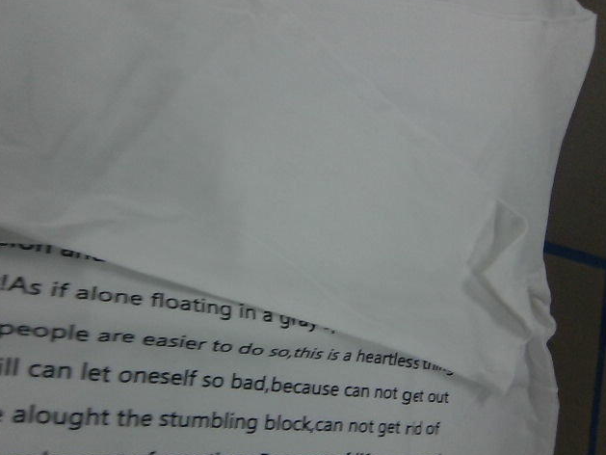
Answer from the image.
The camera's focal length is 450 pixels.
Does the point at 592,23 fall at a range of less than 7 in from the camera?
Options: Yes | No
No
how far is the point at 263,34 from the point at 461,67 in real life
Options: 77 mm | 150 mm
150 mm
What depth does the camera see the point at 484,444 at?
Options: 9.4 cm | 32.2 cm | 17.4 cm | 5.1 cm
32.2 cm
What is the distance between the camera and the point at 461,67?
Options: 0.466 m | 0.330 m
0.330 m
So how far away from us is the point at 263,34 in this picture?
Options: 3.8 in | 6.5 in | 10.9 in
10.9 in
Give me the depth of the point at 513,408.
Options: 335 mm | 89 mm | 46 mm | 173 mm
335 mm
